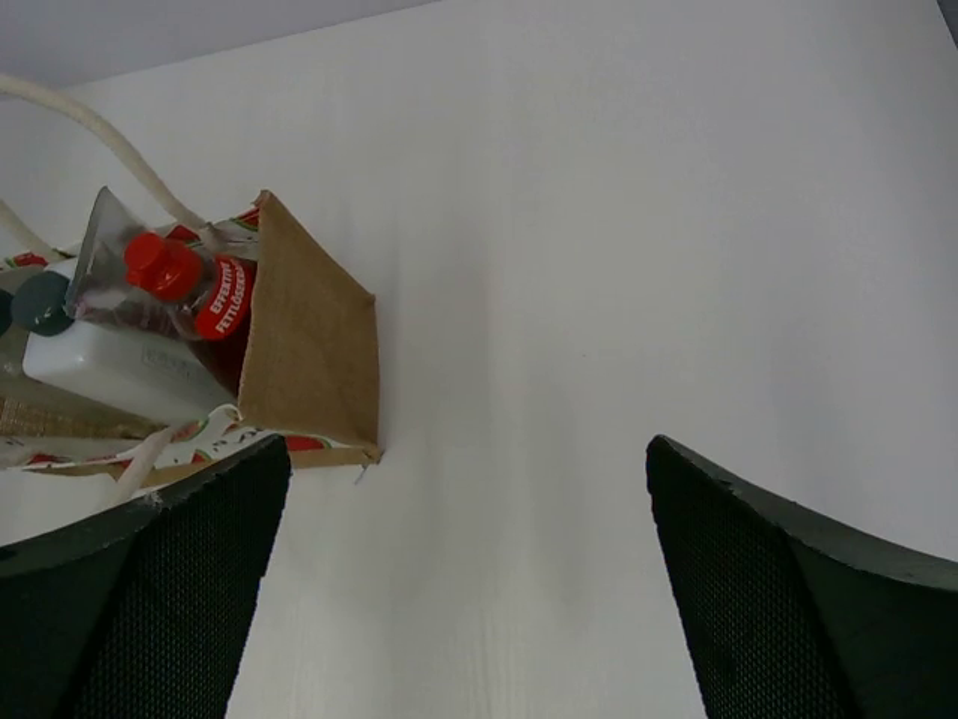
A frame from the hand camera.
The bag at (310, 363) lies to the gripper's left.
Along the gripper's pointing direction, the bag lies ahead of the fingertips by 15.4 centimeters.
